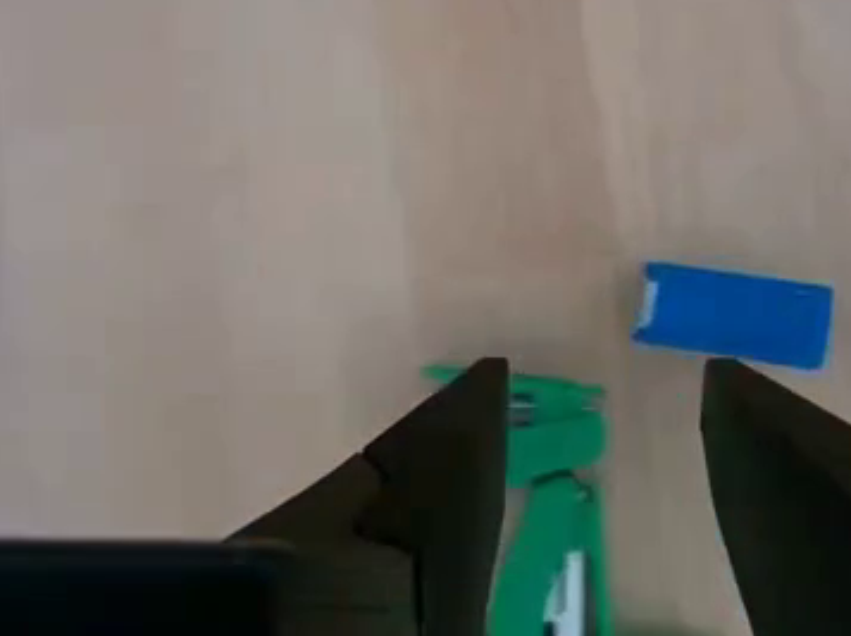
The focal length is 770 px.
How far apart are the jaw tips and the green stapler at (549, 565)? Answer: About 73 mm.
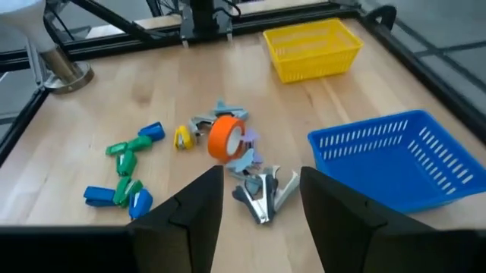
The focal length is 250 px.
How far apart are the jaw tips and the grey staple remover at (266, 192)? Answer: About 184 mm.
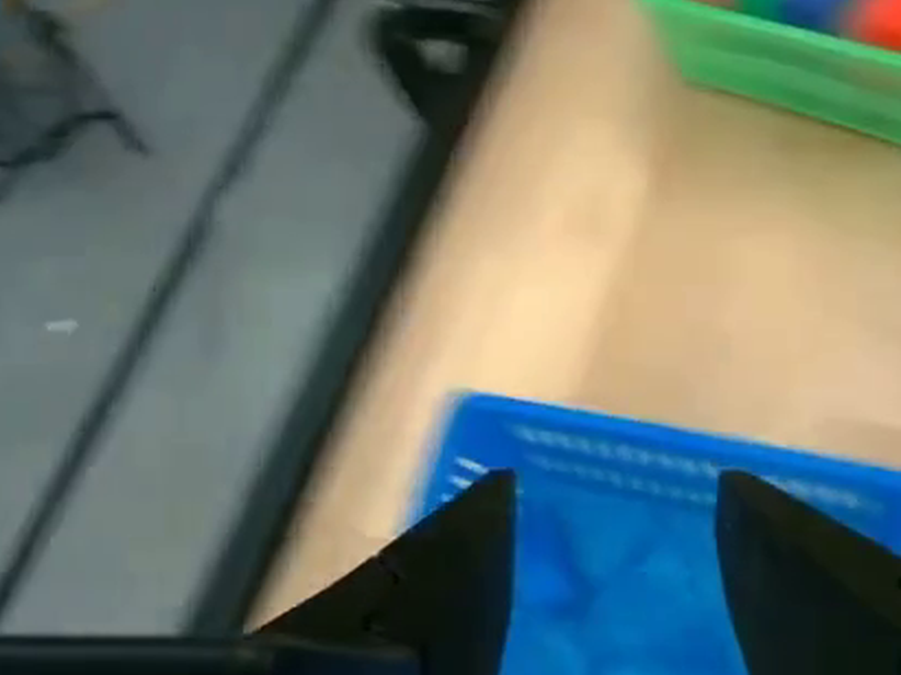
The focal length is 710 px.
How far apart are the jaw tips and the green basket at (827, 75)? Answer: About 235 mm.
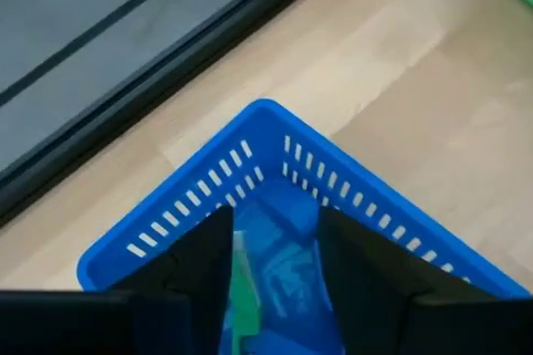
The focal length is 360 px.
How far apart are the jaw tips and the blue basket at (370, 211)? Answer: About 66 mm.
